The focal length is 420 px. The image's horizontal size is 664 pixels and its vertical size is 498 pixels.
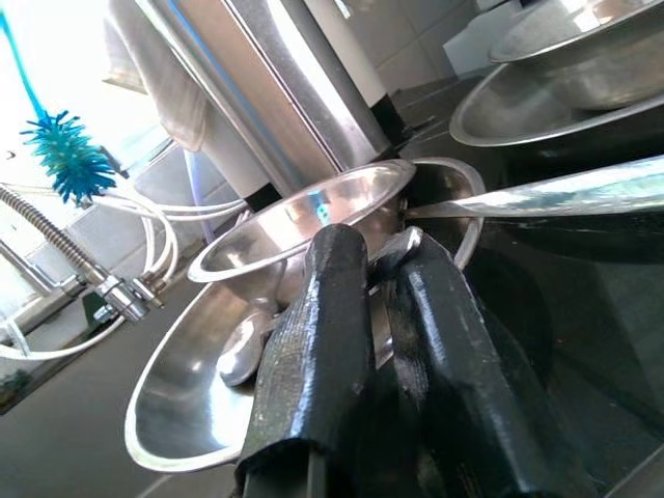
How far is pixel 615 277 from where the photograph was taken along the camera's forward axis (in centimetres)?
12.8

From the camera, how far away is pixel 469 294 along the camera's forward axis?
7.1 centimetres

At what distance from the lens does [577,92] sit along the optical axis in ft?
0.643

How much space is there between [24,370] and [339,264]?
0.657 meters

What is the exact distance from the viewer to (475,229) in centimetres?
15.0

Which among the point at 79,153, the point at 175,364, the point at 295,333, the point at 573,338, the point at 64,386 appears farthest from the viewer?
the point at 64,386

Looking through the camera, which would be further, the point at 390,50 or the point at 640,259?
the point at 390,50

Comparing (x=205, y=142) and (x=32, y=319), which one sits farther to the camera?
(x=32, y=319)

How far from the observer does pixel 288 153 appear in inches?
13.65

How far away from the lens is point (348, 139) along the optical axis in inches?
13.87

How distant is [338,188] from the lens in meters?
0.247

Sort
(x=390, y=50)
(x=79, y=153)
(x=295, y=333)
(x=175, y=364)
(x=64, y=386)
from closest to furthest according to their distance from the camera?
1. (x=295, y=333)
2. (x=175, y=364)
3. (x=79, y=153)
4. (x=64, y=386)
5. (x=390, y=50)

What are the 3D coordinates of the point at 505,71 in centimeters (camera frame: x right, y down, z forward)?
(11.1, -11.0, 26.3)

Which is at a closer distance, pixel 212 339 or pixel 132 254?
pixel 212 339

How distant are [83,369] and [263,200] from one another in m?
0.316

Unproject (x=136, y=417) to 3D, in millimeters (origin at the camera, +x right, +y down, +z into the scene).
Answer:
(-83, 74, 174)

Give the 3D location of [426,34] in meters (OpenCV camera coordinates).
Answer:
(0.145, -0.318, 0.629)

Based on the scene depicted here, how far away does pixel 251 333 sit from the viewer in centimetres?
21.2

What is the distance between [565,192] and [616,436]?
73 mm

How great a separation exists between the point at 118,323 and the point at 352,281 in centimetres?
53.0

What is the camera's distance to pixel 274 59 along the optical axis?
32.2 centimetres

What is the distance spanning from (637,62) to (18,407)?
68.9 centimetres

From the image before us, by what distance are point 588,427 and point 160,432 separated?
15.7 cm
